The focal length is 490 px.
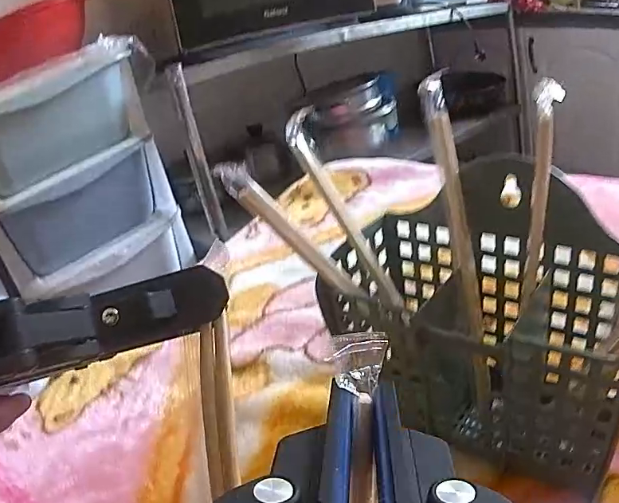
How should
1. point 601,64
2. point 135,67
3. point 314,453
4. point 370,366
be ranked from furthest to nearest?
point 601,64 > point 135,67 > point 370,366 > point 314,453

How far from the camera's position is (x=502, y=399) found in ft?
0.744

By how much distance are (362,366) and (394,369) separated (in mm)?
152

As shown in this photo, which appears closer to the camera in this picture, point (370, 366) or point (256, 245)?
point (370, 366)

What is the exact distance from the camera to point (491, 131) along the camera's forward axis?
162.1cm

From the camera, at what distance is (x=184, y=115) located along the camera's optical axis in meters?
0.823

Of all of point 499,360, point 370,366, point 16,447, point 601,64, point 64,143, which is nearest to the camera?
point 370,366

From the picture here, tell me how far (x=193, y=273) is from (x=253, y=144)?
1100 mm

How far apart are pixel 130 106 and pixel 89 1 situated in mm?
410

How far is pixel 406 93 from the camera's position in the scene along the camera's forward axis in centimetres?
160.6

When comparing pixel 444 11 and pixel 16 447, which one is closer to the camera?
pixel 16 447

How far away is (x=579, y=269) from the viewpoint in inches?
9.32

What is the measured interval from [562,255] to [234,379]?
27.1cm

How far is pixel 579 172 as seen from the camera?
58.98 inches

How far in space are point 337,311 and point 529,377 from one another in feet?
0.377

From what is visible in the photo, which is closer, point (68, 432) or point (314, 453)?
point (314, 453)

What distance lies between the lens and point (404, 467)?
0.274 feet

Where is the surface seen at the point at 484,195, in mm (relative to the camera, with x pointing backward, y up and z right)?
(-260, 32, 97)

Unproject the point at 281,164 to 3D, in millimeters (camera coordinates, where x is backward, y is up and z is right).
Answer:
(-1232, 220, -73)

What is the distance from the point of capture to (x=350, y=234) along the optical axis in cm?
28.5

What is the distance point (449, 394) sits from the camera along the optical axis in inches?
10.18

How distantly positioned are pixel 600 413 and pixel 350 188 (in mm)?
539

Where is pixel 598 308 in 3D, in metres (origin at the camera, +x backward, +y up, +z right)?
(-0.236, -0.030, 0.160)
